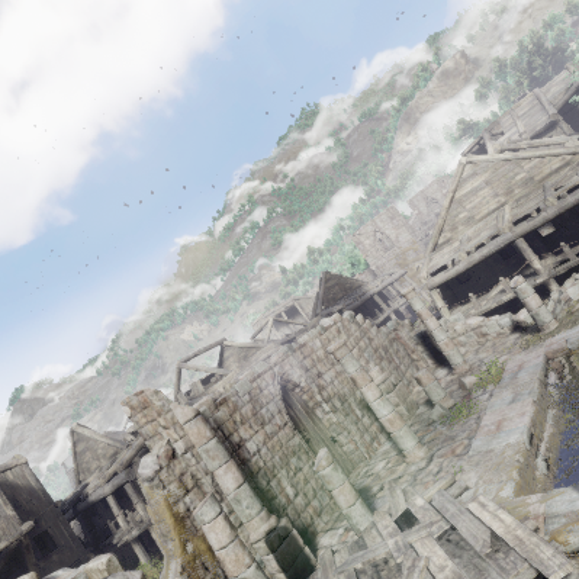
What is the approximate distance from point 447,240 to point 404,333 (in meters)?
6.40

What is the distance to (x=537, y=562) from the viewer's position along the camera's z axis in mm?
6630

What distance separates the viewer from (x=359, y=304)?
1588 inches

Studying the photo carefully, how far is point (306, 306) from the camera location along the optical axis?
6733 centimetres

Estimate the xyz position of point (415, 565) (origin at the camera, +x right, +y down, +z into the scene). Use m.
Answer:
(2.07, 4.65, 7.94)

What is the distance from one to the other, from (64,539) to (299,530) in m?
13.9

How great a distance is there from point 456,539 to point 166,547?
20.6 feet

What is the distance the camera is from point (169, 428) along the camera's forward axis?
11.0m

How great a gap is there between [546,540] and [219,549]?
5182 mm

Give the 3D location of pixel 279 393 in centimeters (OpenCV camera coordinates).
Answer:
(-39, 339, 1479)

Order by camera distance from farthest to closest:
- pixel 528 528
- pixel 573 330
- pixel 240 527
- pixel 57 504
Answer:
pixel 57 504
pixel 573 330
pixel 240 527
pixel 528 528

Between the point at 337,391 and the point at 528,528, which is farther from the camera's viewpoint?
the point at 337,391

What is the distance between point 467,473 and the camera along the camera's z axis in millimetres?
10467

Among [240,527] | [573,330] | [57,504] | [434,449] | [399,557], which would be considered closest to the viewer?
[399,557]

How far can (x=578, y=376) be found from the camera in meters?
13.3

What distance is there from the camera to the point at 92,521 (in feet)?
92.4

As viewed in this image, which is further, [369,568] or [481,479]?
[481,479]

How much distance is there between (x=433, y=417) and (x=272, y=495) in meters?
6.45

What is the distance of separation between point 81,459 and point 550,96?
142ft

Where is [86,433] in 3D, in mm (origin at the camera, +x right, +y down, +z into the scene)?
(-11992, 8515, 25710)

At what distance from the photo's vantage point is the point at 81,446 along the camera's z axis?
26.6 meters

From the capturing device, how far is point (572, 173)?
2222 cm

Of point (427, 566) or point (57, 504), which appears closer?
point (427, 566)
